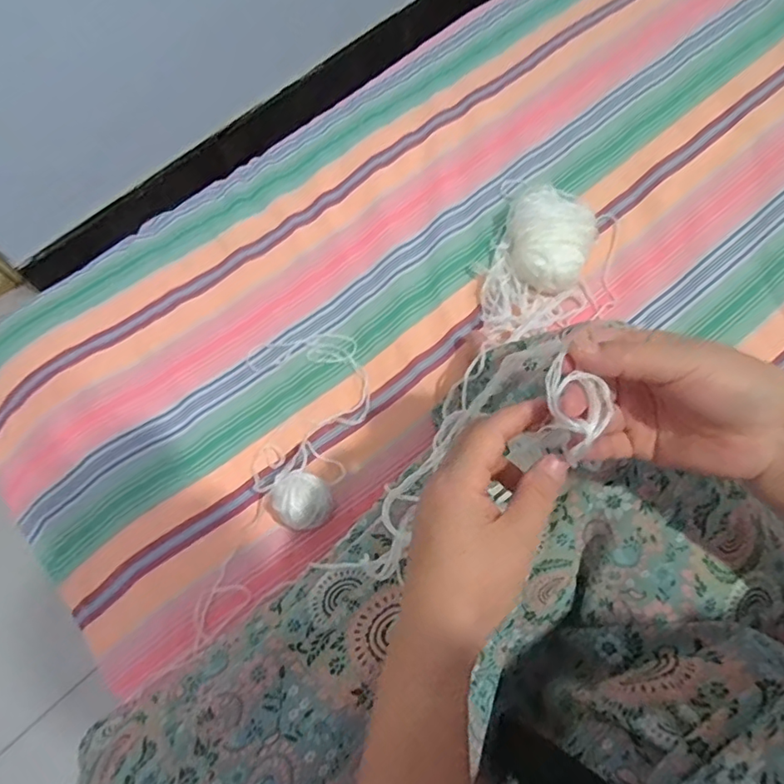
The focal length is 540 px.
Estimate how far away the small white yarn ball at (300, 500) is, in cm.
51.3
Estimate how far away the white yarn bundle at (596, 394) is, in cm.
28.0
